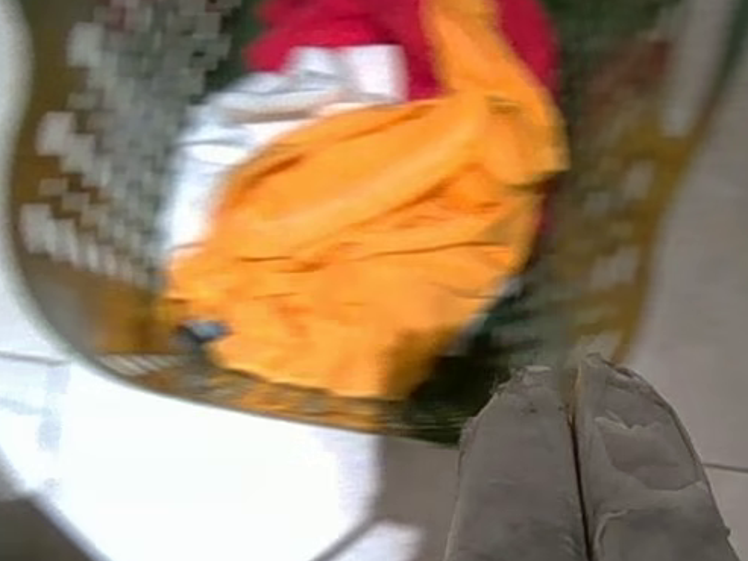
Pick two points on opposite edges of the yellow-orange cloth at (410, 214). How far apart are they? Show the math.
Actual span ~ 14.4 cm
Edges: (310, 125), (499, 293)
Apparent span = sqrt((499 - 310)**2 + (293 - 125)**2) = 253 px
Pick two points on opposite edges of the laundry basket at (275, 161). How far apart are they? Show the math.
Actual span ~ 27.0 cm
Edges: (12, 161), (689, 161)
Apparent span = 689 - 12 = 677 px
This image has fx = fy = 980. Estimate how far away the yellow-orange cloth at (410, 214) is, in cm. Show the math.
Distance = focal length * actual span / apparent span = 980 * 14.4 / 253 = 55.8 cm
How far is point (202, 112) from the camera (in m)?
0.588
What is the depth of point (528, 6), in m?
0.616
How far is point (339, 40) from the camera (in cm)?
58.1
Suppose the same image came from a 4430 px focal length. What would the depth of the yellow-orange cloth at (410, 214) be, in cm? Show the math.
Distance = focal length * actual span / apparent span = 4430 * 14.4 / 253 = 252.1 cm
